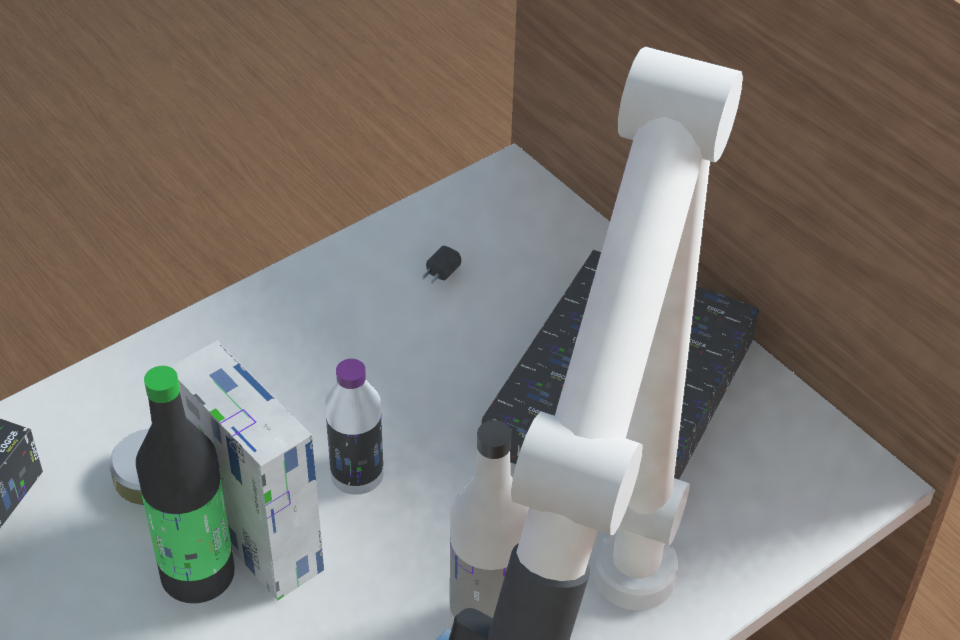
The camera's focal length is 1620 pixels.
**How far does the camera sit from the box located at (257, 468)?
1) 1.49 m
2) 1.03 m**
1

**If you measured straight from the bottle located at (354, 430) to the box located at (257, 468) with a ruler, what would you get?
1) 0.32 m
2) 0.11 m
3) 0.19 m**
3

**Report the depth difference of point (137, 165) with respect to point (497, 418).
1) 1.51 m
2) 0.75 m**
1

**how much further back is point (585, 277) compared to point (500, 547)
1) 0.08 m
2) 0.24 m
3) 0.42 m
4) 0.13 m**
3

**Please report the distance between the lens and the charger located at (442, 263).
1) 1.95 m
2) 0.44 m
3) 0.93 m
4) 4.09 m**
1

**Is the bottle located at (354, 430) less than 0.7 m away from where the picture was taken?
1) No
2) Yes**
1

